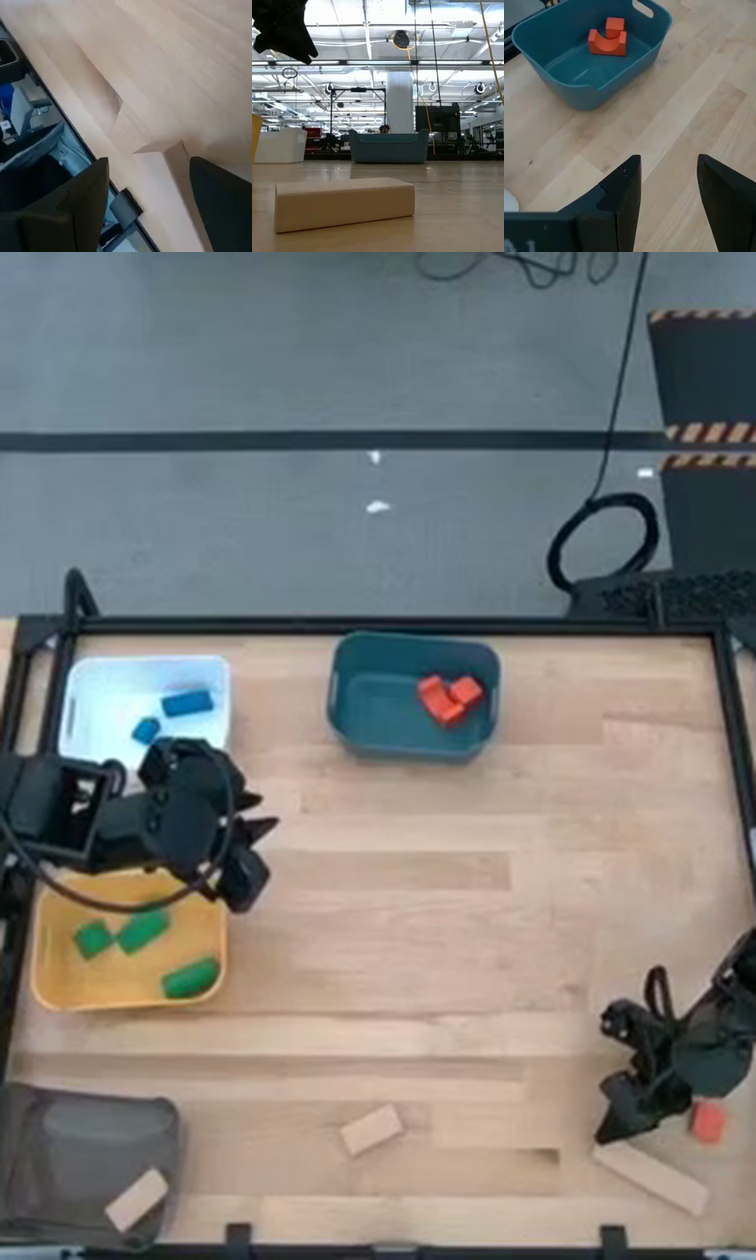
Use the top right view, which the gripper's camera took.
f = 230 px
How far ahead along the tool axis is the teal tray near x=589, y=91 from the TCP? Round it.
About 7 in.
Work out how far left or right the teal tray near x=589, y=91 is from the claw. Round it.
Estimate: 3 in left.
